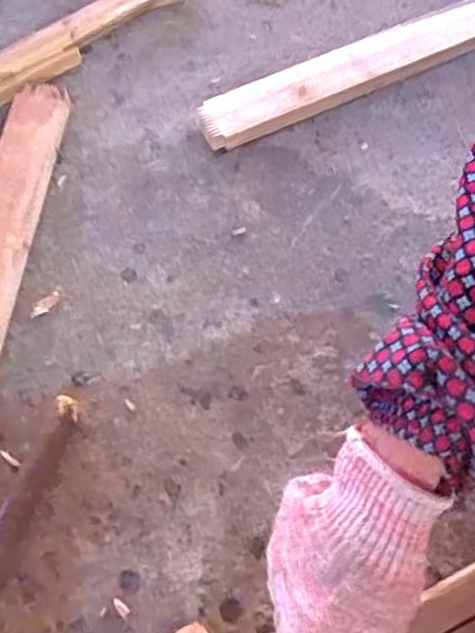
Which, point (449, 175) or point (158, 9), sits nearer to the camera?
point (449, 175)

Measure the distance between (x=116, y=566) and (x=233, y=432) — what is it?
0.121m

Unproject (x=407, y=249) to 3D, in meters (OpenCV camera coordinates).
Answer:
(0.142, -0.057, 0.539)

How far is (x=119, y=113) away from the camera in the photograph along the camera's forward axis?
604 mm

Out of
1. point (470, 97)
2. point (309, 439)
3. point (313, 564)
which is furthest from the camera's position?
point (470, 97)

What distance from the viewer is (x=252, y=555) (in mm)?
441

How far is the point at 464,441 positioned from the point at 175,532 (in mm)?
213

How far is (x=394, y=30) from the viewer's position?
0.614 m

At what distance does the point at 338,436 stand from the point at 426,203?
22.3 centimetres

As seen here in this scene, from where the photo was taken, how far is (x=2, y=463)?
47.1 centimetres

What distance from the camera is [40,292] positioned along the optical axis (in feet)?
1.732

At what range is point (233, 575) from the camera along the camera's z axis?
437 mm

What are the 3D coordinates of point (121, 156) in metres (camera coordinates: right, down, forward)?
(-0.109, -0.150, 0.588)

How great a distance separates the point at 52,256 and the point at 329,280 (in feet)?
0.780

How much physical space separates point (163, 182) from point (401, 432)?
334 millimetres

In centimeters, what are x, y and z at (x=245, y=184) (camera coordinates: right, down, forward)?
(0.7, -11.8, 56.5)

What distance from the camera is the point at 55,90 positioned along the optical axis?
0.605m

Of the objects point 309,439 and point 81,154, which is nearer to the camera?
point 309,439

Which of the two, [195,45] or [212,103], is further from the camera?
[195,45]

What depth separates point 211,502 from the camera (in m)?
0.456

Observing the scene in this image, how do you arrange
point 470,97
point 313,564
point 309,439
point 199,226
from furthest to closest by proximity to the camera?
point 470,97
point 199,226
point 309,439
point 313,564

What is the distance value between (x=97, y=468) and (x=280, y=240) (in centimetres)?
23.8

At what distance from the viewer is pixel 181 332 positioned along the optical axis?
1.684 ft
